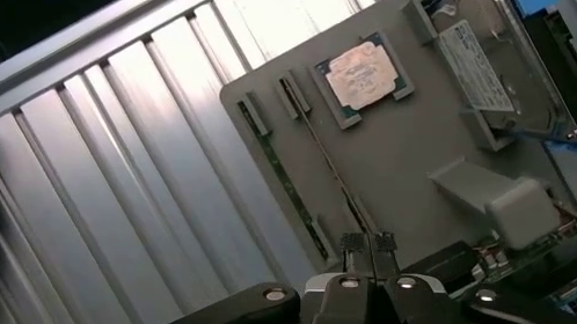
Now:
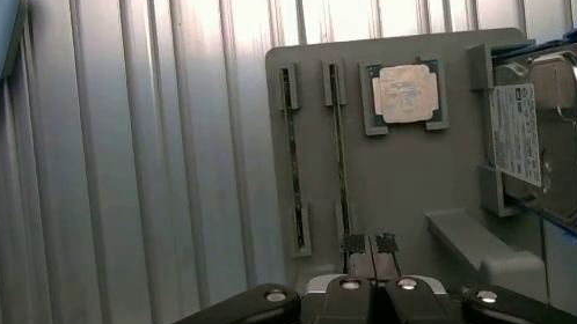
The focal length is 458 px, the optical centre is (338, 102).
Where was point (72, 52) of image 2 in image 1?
[42, 170]
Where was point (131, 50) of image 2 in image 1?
[95, 144]
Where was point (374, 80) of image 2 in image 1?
[328, 76]
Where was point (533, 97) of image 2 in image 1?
[471, 31]
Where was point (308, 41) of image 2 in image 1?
[253, 65]
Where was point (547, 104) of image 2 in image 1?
[484, 33]
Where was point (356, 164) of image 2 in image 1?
[346, 160]
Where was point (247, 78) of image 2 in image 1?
[211, 123]
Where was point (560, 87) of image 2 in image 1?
[486, 13]
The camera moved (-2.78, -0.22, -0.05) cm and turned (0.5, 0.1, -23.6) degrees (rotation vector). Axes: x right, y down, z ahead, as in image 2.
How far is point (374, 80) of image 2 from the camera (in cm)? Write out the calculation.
Same point in image 1: (328, 76)
Lens distortion: small
Corrected for the turn = (328, 76) rotated by (-0.5, -0.1, 23.6) degrees = (338, 78)
Disparity in x = 338 - 374 = -36 px
Pixels from centre = 338 - 338 = 0 px
Depth = (focal length × move right - pixels from centre × move ahead) / disparity = (458 × (-2.78) - 0 × (-0.05)) / (-36) = (-1273.24 - 0) / (-36) = -1273.24 / (-36) = 35.4 cm
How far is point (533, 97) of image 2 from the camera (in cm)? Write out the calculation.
Same point in image 1: (471, 31)
Lens distortion: small
Corrected for the turn = (471, 31) rotated by (-0.5, -0.1, 23.6) degrees = (487, 94)
Disparity in x = 487 - 533 = -46 px
Pixels from centre = 487 - 338 = 149 px
Depth = (focal length × move right - pixels from centre × move ahead) / disparity = (458 × (-2.78) - 149 × (-0.05)) / (-46) = (-1273.24 - (-7.45)) / (-46) = -1265.79 / (-46) = 27.5 cm
